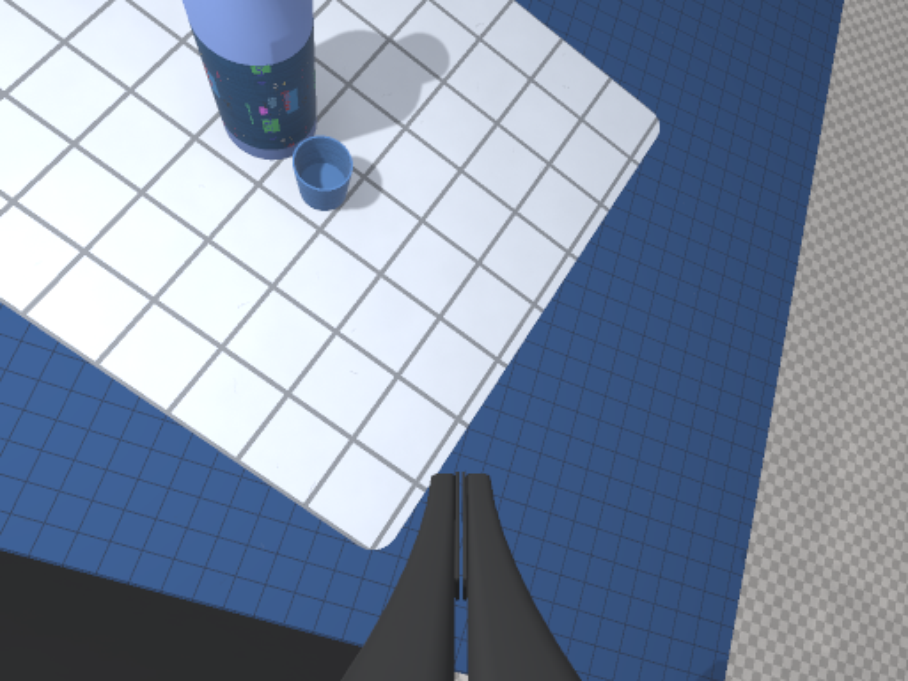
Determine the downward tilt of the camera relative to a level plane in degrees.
74

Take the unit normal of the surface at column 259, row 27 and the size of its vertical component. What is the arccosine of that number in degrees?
60

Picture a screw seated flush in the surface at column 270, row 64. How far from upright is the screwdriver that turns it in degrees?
90

